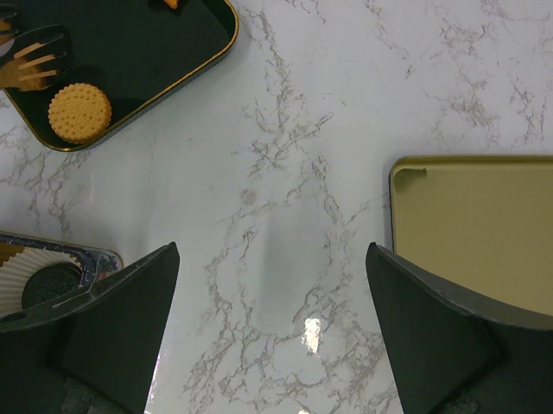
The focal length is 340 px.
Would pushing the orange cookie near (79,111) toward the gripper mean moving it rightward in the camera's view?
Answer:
yes
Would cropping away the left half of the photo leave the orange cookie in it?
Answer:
no
